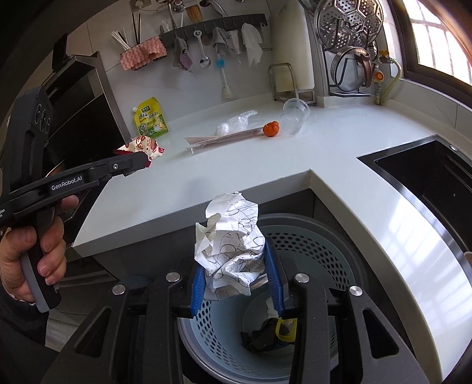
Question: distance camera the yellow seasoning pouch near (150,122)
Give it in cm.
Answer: 65.2

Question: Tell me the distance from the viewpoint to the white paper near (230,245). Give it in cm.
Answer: 9.7

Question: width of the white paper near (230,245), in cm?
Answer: 4.1

